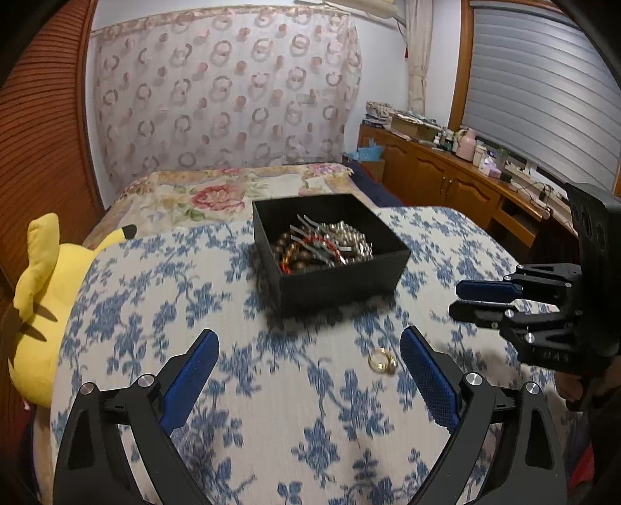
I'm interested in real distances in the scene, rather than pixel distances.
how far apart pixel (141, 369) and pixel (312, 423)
0.147 m

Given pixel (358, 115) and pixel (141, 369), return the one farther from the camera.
pixel (358, 115)

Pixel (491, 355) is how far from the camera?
0.186 m

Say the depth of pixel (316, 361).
0.182 m

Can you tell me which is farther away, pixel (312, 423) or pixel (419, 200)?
pixel (419, 200)

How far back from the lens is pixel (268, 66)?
1.413 m

